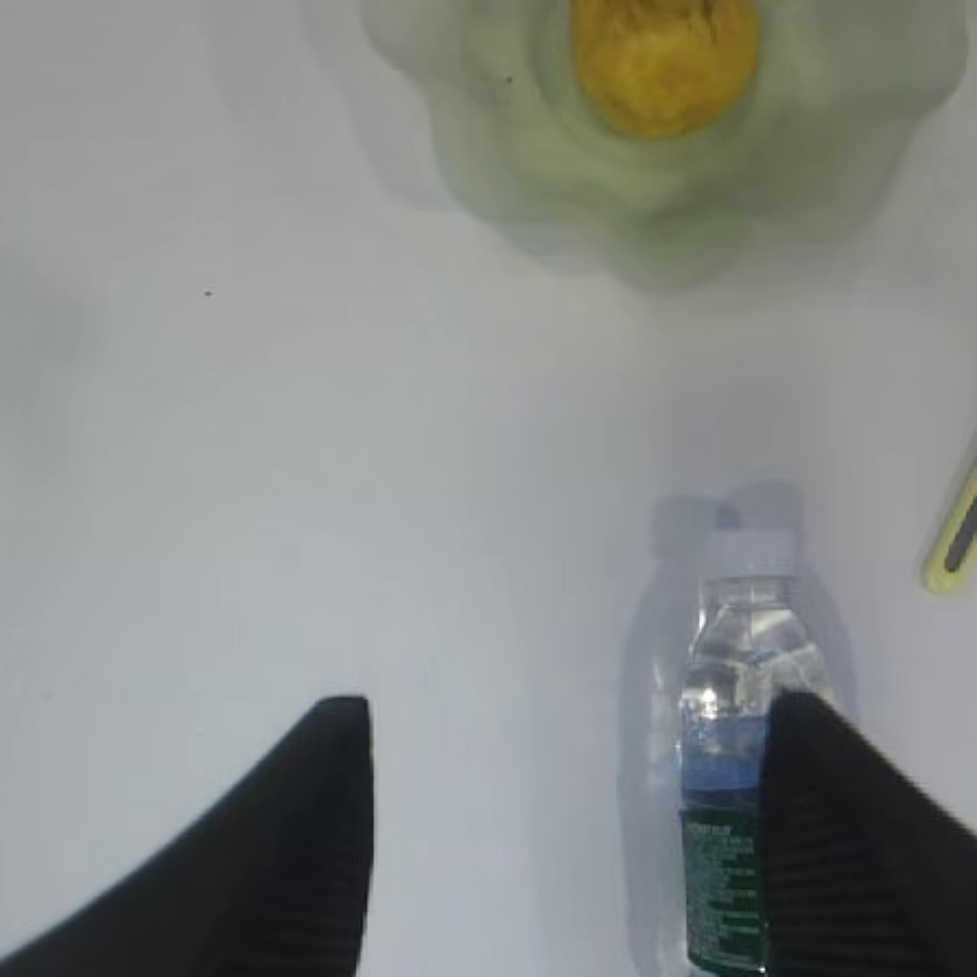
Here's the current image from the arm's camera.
Query: What's the horizontal direction, as seen in this image, that the bottle seen at 752,650 should be moved to line up with the gripper?
Result: left
Query: Looking at this image, if the gripper moves 500 millimetres forward, will the fingertips travel beyond the bottle seen at 752,650?
Result: yes
